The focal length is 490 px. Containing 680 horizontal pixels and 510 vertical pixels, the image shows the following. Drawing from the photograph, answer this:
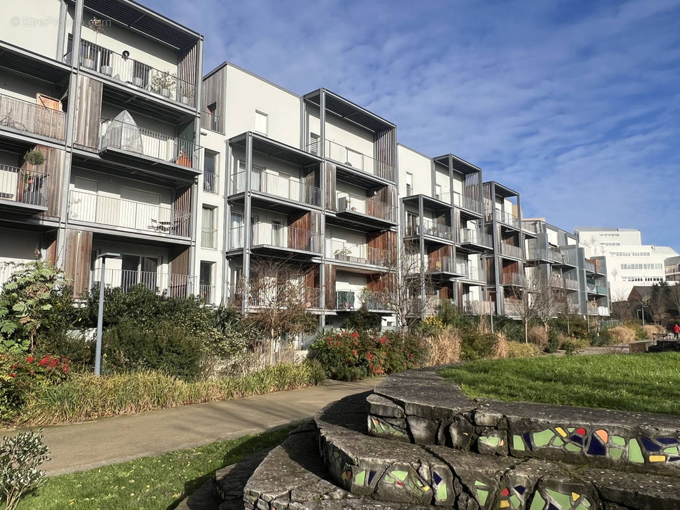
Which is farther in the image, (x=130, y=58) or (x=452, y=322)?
(x=452, y=322)

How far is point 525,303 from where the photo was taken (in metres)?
30.5

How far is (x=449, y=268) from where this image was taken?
3183 cm

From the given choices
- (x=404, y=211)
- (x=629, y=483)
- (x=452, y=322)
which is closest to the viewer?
(x=629, y=483)

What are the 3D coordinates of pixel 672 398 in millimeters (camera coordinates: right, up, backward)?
(3099, -1334, -4559)

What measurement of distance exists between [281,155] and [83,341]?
1421cm

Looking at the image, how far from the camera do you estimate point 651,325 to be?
49.8 m

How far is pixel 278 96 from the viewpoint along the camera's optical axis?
964 inches

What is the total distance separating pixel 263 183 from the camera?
885 inches

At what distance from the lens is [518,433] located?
364cm

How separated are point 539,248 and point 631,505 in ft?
150

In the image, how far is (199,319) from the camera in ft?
50.6

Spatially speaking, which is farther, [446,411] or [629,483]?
[446,411]

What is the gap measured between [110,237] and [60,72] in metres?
5.84

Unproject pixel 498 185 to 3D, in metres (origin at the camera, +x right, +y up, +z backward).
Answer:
(13.23, 5.83, -40.84)

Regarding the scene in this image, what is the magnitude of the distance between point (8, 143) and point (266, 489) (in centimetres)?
1645

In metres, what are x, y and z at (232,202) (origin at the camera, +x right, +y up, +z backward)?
(-4.79, 2.35, -21.83)

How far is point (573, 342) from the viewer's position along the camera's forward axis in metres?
29.6

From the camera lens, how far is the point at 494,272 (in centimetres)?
3891

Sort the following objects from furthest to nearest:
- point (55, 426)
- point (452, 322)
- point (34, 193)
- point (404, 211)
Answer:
1. point (404, 211)
2. point (452, 322)
3. point (34, 193)
4. point (55, 426)

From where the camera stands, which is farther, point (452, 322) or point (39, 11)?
point (452, 322)

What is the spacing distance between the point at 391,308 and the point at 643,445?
70.6ft

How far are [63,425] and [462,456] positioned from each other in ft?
26.3
